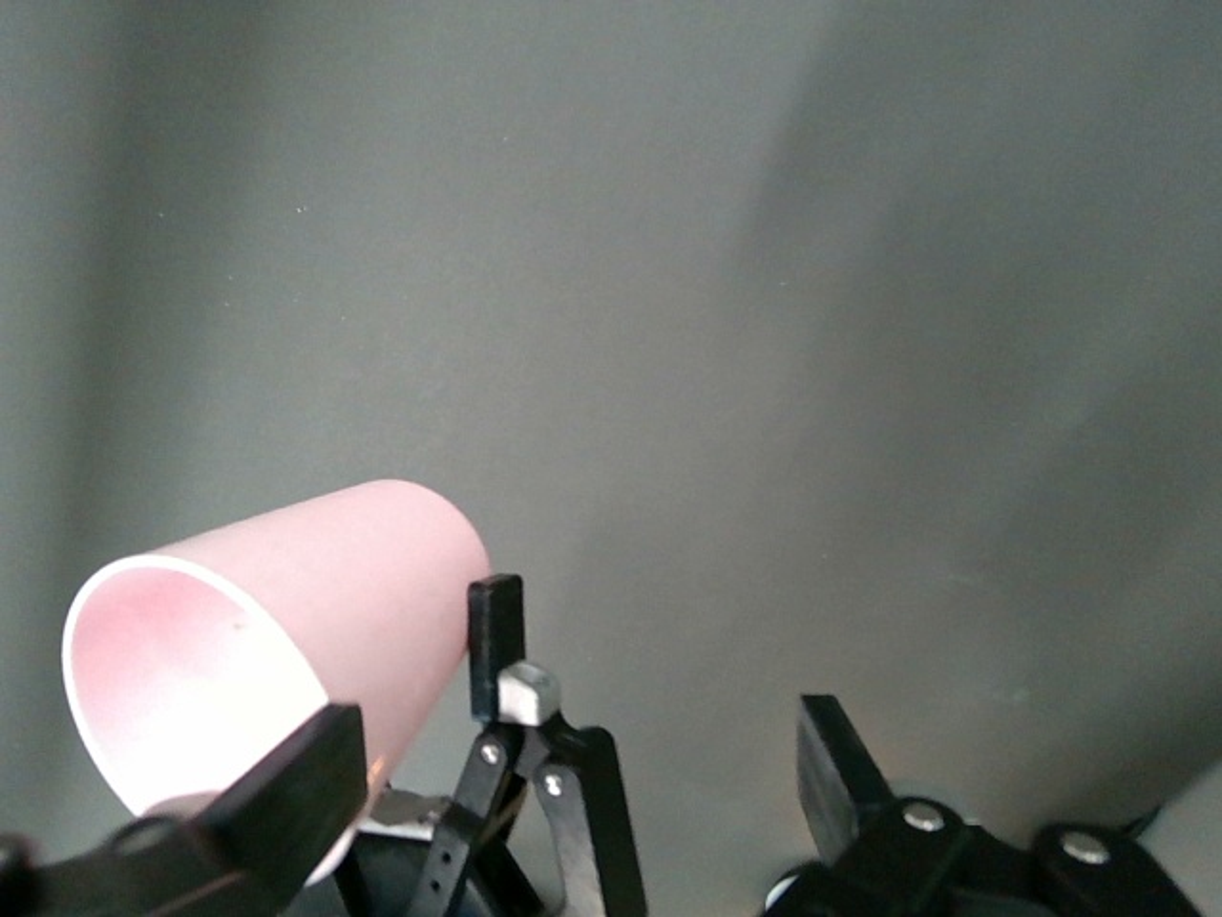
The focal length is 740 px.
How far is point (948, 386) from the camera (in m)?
0.544
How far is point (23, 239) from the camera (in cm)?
54.4
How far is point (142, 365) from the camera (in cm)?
58.0
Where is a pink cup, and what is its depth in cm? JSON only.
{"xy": [210, 640], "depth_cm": 23.0}
